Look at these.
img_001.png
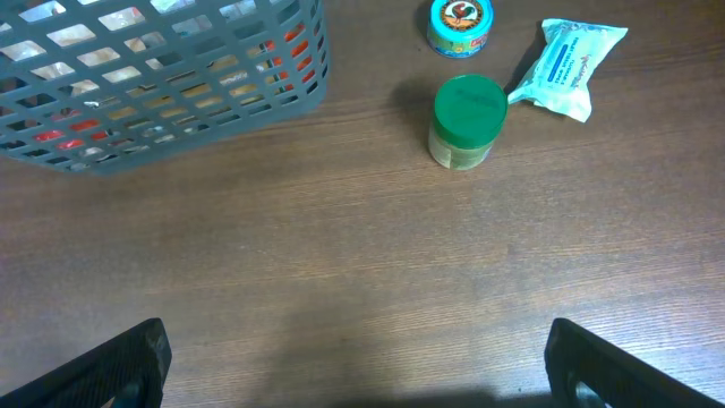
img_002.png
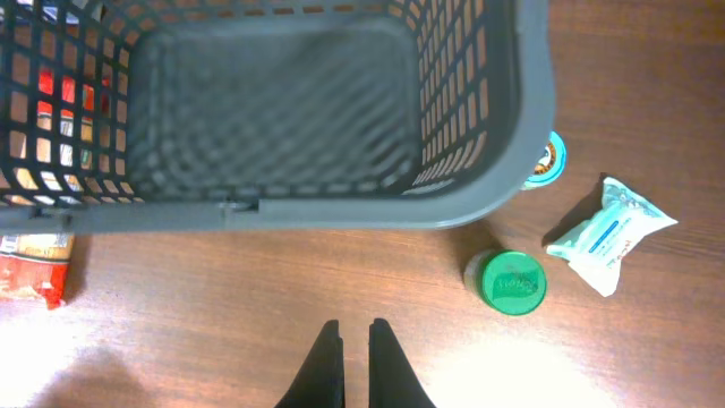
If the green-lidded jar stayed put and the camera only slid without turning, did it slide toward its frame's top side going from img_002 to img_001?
no

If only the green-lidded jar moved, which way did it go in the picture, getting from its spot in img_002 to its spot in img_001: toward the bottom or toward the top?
toward the top

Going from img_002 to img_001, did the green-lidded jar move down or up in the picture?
up

